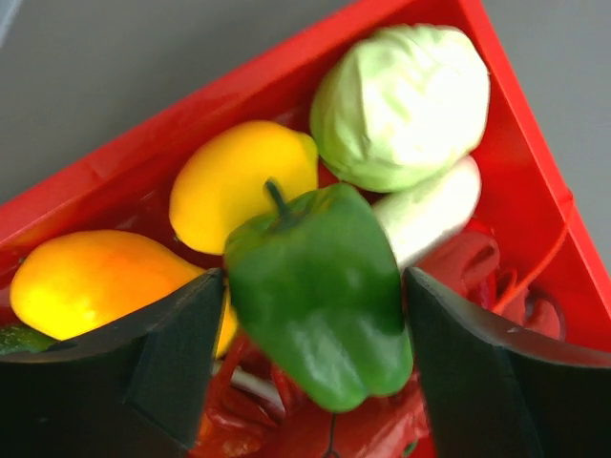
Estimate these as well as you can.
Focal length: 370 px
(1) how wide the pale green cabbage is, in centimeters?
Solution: The pale green cabbage: about 9.2 cm.
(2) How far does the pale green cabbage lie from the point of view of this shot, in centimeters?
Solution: Maybe 16.9 cm.
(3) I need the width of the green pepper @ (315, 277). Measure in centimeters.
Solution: It's about 6.1 cm across.
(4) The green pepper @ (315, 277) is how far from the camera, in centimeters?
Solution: I'd estimate 12.9 cm.
